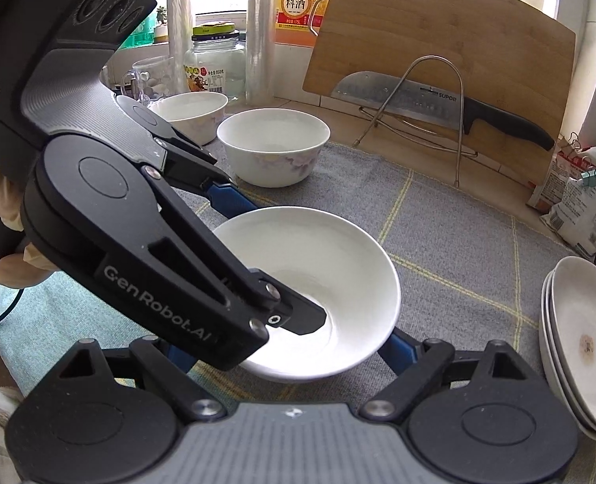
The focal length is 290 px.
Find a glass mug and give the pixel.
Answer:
(150, 77)

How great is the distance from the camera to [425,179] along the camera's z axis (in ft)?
1.104

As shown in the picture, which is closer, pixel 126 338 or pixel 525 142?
pixel 126 338

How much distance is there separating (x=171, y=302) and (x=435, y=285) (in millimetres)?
213

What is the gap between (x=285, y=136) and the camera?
32.3cm

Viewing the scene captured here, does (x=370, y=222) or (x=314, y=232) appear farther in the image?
(x=370, y=222)

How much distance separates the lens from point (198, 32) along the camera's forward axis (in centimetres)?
37.3

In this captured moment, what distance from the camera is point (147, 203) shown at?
81mm

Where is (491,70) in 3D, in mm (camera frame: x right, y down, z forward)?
(246, -222, 266)

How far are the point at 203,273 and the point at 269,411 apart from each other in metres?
0.043

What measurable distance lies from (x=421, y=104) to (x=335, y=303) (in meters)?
0.292

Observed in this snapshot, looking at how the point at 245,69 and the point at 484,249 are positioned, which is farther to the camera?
the point at 245,69

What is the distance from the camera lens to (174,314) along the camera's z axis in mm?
72

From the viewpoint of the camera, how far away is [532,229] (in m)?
0.295

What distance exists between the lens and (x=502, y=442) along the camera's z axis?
0.037 m

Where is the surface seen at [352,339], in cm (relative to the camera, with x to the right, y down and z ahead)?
(2.6, 4.6, 13.4)

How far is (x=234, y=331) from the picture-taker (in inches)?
3.10

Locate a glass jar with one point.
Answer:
[215, 67]

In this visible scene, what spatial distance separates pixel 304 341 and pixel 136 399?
108 millimetres
